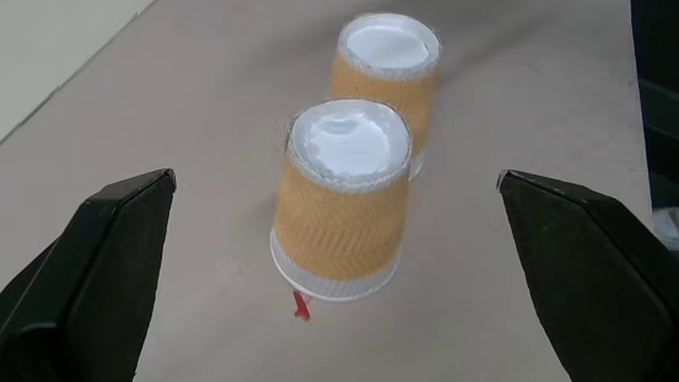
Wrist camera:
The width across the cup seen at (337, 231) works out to 2.2 inches.
